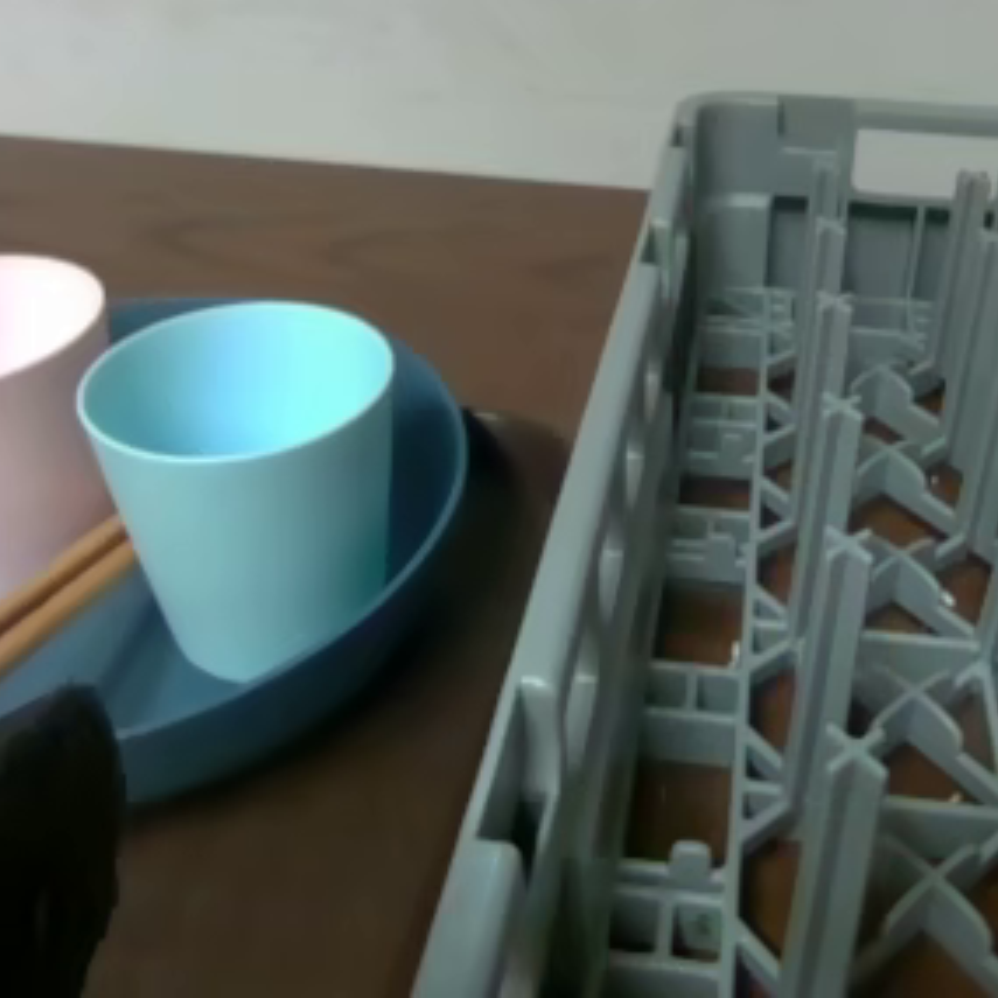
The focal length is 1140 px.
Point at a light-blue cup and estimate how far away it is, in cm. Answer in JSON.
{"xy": [232, 404], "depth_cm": 31.4}
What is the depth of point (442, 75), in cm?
60.1
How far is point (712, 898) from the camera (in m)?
0.248
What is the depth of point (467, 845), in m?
0.164
